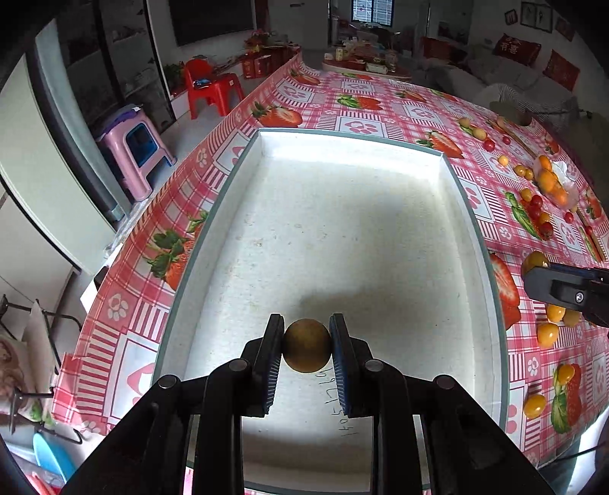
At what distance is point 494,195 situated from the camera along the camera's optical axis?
22.9 cm

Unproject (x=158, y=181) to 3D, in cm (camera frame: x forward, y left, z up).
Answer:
(111.6, 86.5, 46.4)

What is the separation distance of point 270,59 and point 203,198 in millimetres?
3281

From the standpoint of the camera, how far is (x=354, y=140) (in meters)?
0.222

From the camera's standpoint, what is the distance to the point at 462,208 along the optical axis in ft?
0.578

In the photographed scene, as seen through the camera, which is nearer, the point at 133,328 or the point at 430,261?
the point at 133,328

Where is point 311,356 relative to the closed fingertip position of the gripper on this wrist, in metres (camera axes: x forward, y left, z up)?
(-0.029, -0.002, -0.009)

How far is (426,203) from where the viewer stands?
210 millimetres

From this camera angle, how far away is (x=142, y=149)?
0.970 meters

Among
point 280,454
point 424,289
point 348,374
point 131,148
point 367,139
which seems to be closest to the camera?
point 348,374

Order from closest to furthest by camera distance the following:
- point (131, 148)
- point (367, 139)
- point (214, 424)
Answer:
point (214, 424)
point (367, 139)
point (131, 148)

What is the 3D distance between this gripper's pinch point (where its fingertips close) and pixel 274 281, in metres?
0.046

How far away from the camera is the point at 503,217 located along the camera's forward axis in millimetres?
209

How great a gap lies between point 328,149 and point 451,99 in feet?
1.784

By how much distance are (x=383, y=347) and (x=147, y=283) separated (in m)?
0.171

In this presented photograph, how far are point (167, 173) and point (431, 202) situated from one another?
4.640ft

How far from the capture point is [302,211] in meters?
0.201

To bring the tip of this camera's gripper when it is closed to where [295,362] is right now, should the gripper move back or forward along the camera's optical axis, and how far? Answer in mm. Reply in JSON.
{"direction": "back", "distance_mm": 27}

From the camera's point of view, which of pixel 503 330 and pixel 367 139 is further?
pixel 367 139

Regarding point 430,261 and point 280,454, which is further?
point 430,261

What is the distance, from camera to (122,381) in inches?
4.27

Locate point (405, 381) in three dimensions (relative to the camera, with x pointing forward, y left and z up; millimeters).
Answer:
(67, -33, -41)

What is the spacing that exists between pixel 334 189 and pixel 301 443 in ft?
0.681

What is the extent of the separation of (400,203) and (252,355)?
188mm

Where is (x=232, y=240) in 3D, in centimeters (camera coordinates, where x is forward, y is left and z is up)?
(18.5, 6.1, 1.7)

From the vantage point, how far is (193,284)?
0.141m

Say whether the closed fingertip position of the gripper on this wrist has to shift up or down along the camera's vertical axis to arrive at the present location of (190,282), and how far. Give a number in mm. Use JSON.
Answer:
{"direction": "up", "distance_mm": 21}
